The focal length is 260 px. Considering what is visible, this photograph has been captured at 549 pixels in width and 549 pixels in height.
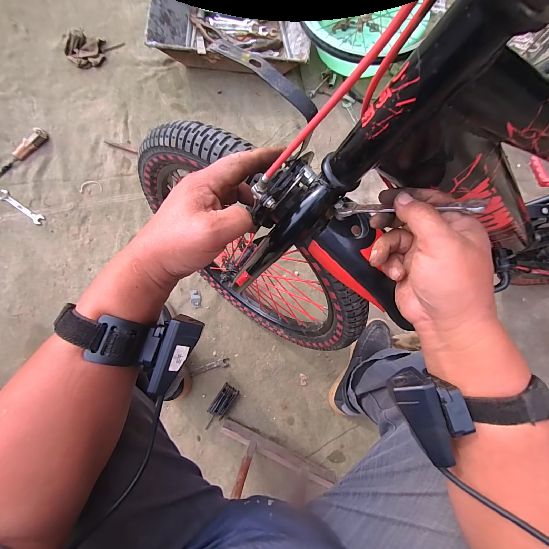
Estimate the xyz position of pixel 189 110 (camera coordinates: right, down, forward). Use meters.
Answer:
(-0.263, -0.509, 0.807)

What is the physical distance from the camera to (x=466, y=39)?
12.5 cm

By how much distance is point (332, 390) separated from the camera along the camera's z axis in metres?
0.700

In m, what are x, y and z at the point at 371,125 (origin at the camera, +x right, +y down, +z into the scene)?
(0.066, -0.101, 0.177)

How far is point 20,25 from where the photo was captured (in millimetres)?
778

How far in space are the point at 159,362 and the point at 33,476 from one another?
9.9 cm

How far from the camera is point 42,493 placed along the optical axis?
17.5 cm

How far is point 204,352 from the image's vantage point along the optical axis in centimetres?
71.9

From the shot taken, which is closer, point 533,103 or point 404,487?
point 533,103

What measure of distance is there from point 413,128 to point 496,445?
0.773 feet

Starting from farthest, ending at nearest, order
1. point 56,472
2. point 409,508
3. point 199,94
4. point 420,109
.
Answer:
1. point 199,94
2. point 409,508
3. point 56,472
4. point 420,109

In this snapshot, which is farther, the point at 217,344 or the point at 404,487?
the point at 217,344

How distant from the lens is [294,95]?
0.663 feet

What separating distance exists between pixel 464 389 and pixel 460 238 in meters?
0.116

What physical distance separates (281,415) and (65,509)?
582 millimetres

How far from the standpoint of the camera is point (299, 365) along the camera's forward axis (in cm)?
72.9

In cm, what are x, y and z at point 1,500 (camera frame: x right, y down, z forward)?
(-17.1, 14.1, 16.3)

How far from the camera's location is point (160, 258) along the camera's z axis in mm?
212

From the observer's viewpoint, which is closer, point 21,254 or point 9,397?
point 9,397

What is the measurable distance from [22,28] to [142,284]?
1.129 m

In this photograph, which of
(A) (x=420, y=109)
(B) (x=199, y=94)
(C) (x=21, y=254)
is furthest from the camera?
(B) (x=199, y=94)

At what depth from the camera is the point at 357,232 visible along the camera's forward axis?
0.919 ft

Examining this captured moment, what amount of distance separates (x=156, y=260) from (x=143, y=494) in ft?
0.823
